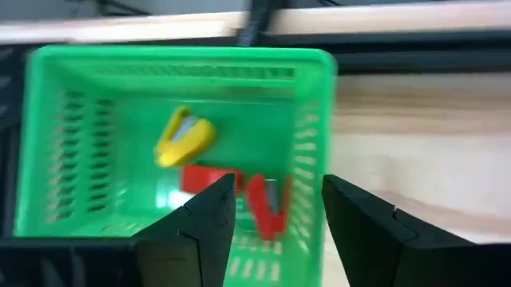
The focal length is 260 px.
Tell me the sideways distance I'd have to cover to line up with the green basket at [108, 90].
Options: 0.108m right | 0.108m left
0.108m left
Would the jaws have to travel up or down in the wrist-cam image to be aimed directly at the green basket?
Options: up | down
up
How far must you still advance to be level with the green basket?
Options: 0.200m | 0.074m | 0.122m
0.074m
